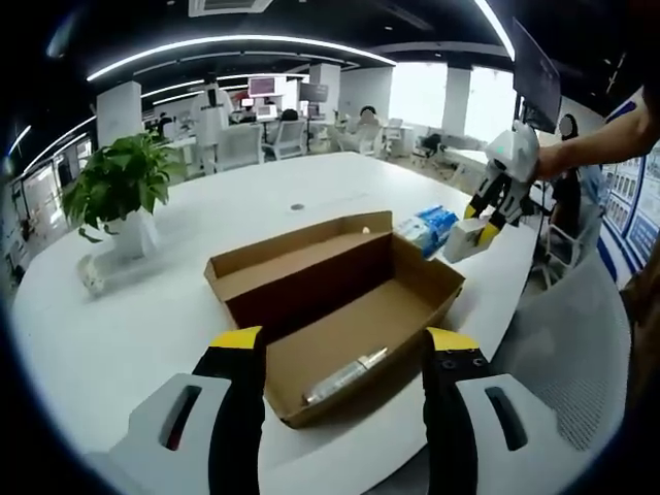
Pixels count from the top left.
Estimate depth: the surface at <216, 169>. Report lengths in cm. 185.3 centimetres
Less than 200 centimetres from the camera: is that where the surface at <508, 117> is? no
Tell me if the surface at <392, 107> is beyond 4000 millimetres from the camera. yes
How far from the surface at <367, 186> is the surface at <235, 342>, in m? 0.781 metres
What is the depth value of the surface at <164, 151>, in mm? 396 millimetres
